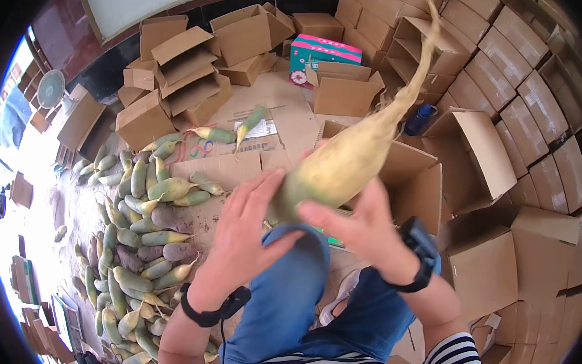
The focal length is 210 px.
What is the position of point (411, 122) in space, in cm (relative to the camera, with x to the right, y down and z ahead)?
(60.5, -30.3, 88.7)

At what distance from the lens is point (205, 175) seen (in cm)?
79.1

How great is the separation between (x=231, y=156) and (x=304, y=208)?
0.702 metres

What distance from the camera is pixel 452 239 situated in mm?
785

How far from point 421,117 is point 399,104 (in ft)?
3.254

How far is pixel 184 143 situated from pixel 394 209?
0.965 m

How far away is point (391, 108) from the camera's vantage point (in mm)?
112

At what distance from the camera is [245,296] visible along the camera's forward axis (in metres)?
0.264

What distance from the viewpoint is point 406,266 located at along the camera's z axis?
188 mm

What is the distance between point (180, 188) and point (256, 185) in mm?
617

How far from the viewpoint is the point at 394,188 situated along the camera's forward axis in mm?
692

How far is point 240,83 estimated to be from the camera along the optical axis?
0.965 meters

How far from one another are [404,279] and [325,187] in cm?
15.0

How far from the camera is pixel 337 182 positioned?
5.94 inches

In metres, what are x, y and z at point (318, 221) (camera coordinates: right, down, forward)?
(0.023, 0.034, 0.175)

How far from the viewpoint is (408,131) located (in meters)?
0.936

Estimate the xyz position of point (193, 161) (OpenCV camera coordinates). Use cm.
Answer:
(-40.3, -8.4, 78.1)
